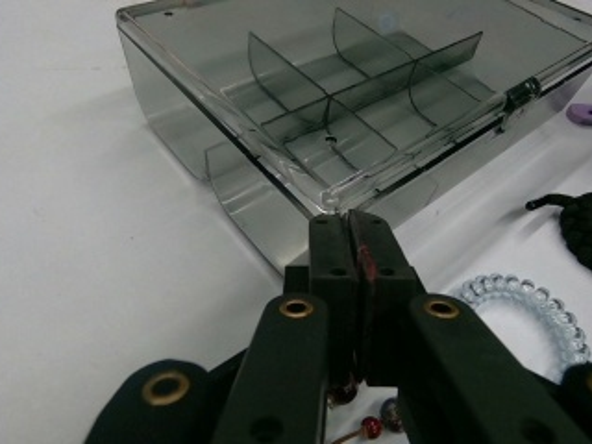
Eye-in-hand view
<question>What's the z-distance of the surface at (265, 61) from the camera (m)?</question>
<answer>About 0.196 m</answer>
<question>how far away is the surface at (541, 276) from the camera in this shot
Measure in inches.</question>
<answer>About 6.3 in</answer>
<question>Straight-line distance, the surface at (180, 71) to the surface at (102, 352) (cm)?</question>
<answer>About 9.4 cm</answer>
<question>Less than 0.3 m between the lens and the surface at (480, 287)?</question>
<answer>Yes</answer>
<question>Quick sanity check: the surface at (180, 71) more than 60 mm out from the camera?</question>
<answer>Yes</answer>
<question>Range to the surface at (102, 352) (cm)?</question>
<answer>About 12.5 cm</answer>
